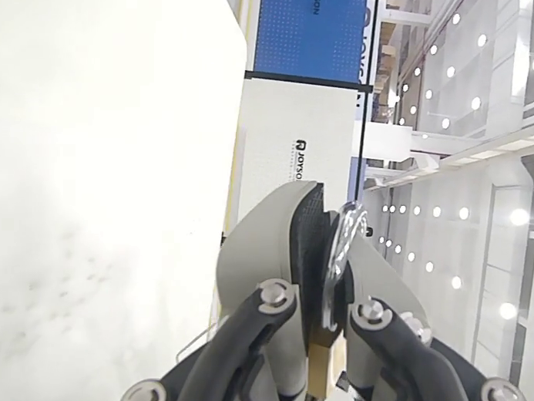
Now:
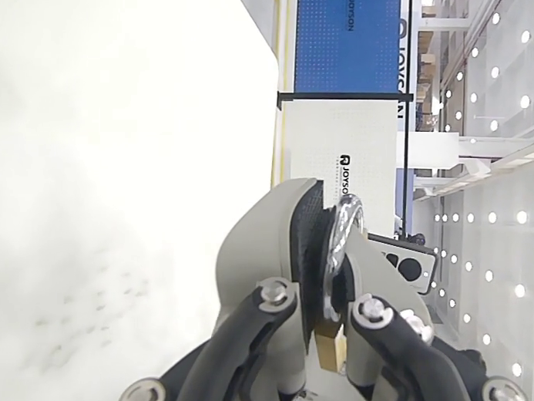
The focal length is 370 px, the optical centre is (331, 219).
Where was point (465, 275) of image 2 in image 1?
[407, 265]
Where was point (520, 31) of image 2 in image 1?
[477, 34]
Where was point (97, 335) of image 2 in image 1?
[59, 321]
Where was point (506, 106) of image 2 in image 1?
[458, 106]
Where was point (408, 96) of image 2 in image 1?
[368, 87]
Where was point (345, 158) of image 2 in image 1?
[301, 143]
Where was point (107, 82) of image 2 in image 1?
[83, 59]
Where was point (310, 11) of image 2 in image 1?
out of view
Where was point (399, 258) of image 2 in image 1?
hidden
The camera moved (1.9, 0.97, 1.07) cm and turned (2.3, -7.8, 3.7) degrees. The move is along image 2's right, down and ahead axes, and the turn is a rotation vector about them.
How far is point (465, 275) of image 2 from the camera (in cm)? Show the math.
Match in image 1: (407, 265)
Lens distortion: small
With the camera's turn undone = (407, 265) rotated by (-2.3, 7.8, -3.7) degrees = (465, 275)
Disparity in x = 465 - 465 = 0 px, too small to triangulate
Estimated depth ≈ 660.4 cm
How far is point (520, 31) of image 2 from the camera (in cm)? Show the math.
Match in image 1: (477, 34)
Lens distortion: small
With the camera's turn undone = (477, 34) rotated by (-2.3, 7.8, -3.7) degrees = (522, 30)
Disparity in x = 522 - 520 = 2 px, too small to triangulate
Estimated depth ≈ 509.3 cm
